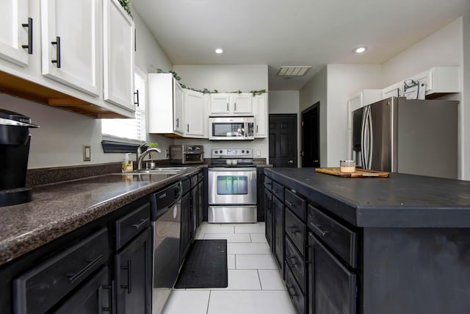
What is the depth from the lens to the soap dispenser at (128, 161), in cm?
212.3
